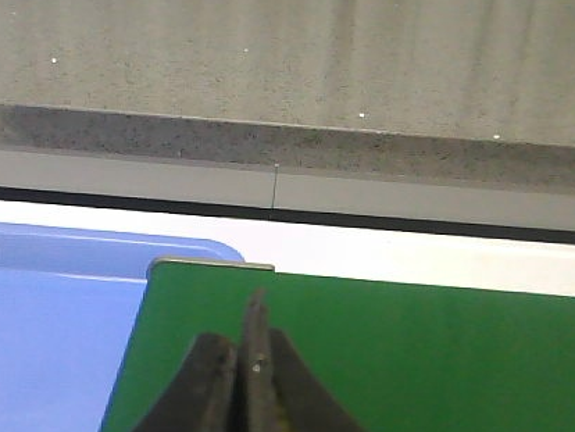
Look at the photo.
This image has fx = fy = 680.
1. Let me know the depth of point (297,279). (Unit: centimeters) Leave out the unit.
42.6
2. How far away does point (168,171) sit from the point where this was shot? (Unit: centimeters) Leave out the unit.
59.6
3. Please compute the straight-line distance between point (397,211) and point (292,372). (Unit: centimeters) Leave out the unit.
52.6
